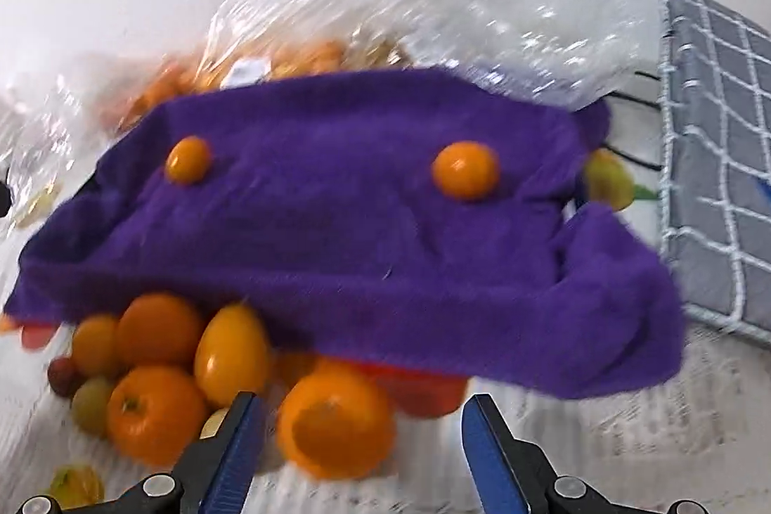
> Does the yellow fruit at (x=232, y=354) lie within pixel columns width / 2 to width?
no
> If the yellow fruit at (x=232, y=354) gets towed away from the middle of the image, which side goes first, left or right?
left
